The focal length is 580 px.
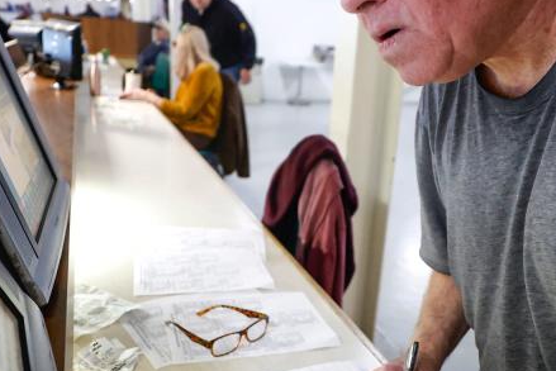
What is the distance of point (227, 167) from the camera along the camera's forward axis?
4191 millimetres

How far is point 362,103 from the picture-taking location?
9.93ft

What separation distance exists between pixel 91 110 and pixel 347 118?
1703 mm

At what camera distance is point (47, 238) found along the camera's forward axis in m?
0.98

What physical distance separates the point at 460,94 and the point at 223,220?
0.94m

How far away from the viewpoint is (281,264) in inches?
57.2

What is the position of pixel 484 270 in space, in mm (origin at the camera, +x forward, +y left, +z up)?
(951, -346, -143)

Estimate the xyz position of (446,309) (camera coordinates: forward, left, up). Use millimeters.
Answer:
(1148, -341, -252)

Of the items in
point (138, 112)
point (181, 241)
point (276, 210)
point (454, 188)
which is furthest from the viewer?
point (138, 112)

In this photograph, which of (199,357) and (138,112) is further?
(138,112)

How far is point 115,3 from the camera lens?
22342mm

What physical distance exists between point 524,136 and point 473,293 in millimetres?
303

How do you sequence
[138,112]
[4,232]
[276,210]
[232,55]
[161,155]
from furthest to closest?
[232,55]
[138,112]
[161,155]
[276,210]
[4,232]

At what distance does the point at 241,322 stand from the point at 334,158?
0.99 m

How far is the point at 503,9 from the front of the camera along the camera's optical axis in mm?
769

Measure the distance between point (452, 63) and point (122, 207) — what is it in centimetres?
127

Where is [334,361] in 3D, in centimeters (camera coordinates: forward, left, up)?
(103, -10, -32)

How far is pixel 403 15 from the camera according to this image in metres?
0.80

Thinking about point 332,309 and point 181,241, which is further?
point 181,241

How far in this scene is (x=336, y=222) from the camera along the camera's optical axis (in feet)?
6.34

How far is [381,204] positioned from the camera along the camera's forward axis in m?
3.13

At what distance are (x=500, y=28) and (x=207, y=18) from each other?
5.43 m

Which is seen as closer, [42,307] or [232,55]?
[42,307]
